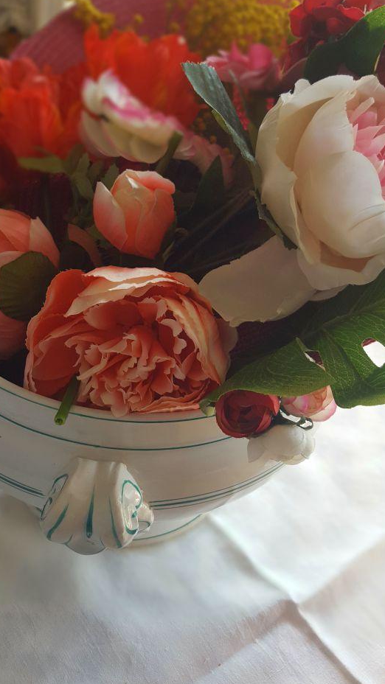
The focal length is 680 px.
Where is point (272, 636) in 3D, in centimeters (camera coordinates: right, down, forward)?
(4, 14, 34)

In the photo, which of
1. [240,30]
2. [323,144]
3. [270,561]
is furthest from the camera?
[240,30]

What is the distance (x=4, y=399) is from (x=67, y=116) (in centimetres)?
26

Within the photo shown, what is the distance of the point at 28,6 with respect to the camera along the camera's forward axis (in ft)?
4.08

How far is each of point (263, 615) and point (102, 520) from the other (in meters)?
0.13

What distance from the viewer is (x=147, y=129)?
429 mm

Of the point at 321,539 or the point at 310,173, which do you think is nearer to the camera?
the point at 310,173

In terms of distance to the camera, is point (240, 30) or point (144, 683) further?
point (240, 30)

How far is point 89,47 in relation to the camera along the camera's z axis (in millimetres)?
546

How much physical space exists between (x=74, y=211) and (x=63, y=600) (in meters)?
0.19

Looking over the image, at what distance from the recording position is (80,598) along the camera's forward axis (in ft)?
1.12

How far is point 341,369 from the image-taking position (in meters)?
0.23

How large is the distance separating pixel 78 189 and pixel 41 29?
1.65 ft

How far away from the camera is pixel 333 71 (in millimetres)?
277

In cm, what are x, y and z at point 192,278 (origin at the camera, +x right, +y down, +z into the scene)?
(0, -3, 28)

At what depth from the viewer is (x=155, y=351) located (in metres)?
0.25

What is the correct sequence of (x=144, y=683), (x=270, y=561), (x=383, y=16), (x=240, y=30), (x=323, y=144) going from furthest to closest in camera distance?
1. (x=240, y=30)
2. (x=270, y=561)
3. (x=144, y=683)
4. (x=383, y=16)
5. (x=323, y=144)

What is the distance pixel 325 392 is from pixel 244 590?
14 centimetres

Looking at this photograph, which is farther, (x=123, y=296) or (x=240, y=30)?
(x=240, y=30)

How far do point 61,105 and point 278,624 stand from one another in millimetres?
369

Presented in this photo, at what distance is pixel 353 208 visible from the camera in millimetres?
214

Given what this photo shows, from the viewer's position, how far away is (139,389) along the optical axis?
25cm

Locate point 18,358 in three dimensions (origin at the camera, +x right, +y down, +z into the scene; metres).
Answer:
(-0.08, 0.01, 0.30)
